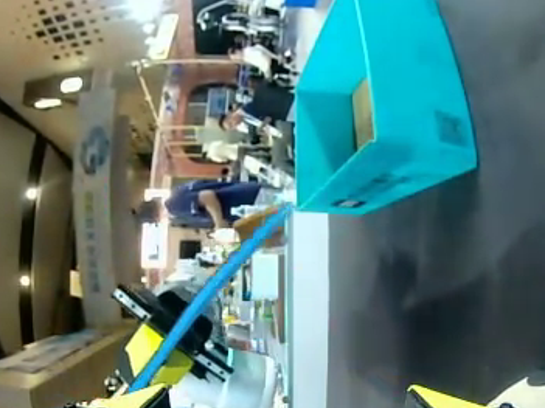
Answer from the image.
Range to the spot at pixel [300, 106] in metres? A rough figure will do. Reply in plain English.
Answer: In camera coordinates, the spot at pixel [300, 106] has a depth of 0.7 meters.
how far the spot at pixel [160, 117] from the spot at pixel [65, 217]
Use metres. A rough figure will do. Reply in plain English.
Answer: A straight line from the spot at pixel [160, 117] to the spot at pixel [65, 217] would be 3.1 meters long.
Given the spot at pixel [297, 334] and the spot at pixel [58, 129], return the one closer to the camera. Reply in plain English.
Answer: Measured from the camera, the closer of the spot at pixel [297, 334] and the spot at pixel [58, 129] is the spot at pixel [297, 334].
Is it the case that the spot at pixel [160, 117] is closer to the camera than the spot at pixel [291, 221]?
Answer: No.
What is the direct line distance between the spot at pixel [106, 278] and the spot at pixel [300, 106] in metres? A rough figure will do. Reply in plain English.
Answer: Taking depth into account, the spot at pixel [106, 278] and the spot at pixel [300, 106] are 6.8 meters apart.
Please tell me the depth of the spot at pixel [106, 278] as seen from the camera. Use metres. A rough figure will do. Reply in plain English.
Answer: From the lens, the spot at pixel [106, 278] is about 6.2 meters away.
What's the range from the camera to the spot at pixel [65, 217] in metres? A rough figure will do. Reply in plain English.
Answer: The photo places the spot at pixel [65, 217] at a depth of 6.5 meters.
